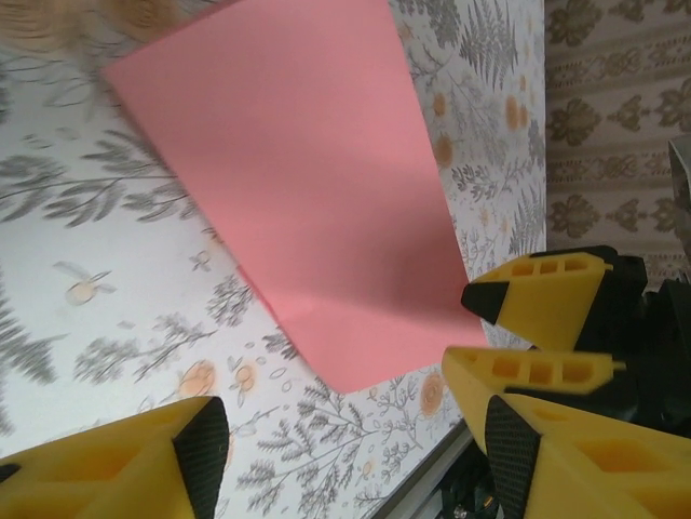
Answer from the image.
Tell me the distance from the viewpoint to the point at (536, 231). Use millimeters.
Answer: Approx. 573 mm.
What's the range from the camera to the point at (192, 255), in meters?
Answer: Approx. 0.190 m.
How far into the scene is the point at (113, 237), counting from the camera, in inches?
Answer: Approx. 6.5 in.
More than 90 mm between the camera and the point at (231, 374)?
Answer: Yes.
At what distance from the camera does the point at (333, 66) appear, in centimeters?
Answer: Approx. 15.3 cm.
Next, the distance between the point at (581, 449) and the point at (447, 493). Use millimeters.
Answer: Approx. 376 mm.
